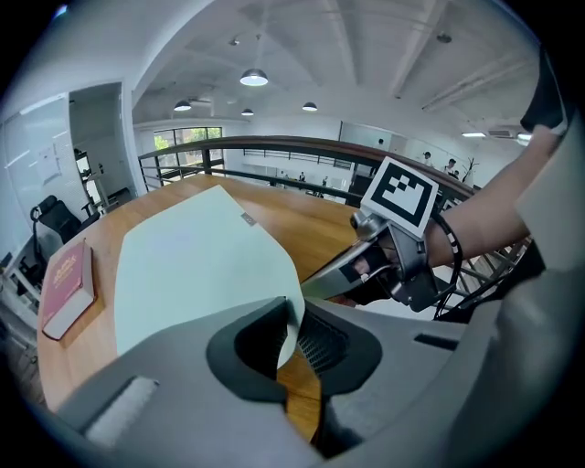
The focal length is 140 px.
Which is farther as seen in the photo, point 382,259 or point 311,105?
point 311,105

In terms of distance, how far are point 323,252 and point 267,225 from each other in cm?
17.1

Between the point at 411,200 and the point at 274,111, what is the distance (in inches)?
281.73

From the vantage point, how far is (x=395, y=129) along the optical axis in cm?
413.8

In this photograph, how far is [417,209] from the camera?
10.3cm

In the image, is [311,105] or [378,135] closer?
[311,105]

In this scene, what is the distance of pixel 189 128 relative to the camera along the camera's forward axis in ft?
13.35

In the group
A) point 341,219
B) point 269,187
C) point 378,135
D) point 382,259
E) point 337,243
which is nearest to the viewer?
point 382,259

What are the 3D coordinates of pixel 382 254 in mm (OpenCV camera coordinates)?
(96, 24, 126)

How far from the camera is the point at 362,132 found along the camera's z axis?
4854 mm

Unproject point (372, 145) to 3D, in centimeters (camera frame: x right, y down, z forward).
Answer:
(372.0, -384.1, 505.2)

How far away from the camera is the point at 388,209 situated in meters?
0.12

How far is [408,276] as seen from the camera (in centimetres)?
10.2

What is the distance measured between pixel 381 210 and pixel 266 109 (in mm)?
7286

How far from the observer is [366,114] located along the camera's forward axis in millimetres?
4139

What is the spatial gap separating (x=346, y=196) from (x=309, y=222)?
34.6 centimetres

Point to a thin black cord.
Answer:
(455, 261)

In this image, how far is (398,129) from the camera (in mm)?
4090
